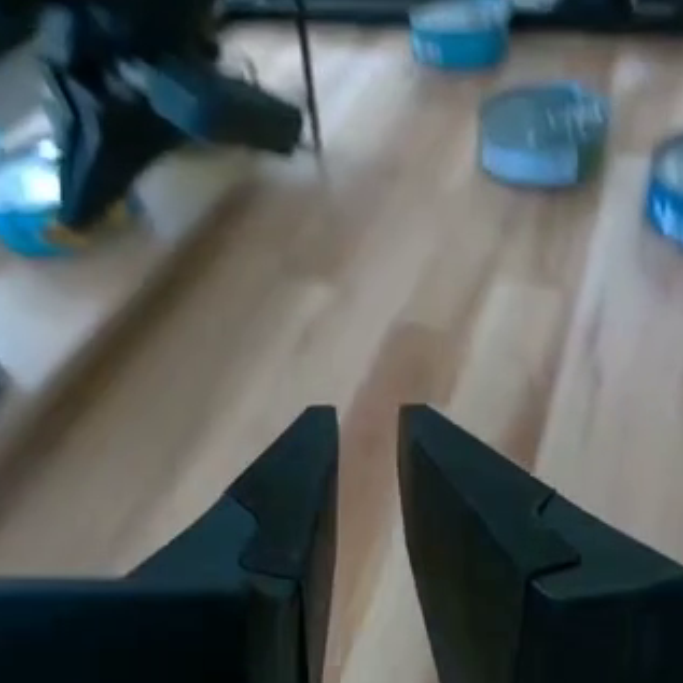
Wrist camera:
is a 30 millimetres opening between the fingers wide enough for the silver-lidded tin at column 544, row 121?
no
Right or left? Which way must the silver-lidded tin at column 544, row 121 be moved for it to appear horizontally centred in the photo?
left
